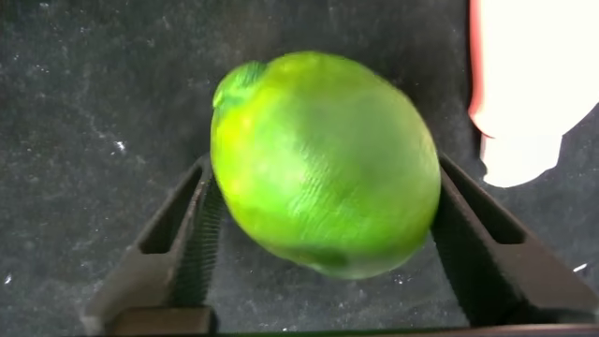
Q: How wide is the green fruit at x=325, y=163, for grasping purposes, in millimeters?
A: It's about 62 mm across.
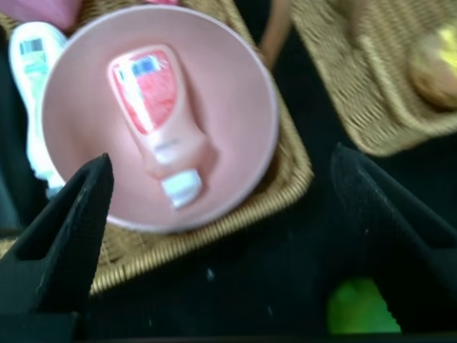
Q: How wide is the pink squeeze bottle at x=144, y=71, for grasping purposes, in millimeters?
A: It's about 45 mm across.
